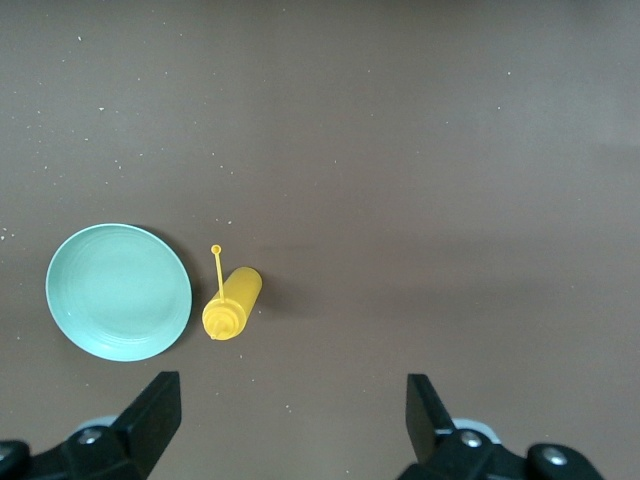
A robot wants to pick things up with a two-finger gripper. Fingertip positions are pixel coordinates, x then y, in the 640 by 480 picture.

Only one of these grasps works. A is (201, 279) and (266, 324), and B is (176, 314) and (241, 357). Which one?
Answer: A

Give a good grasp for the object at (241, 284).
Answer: [[202, 295], [255, 324]]

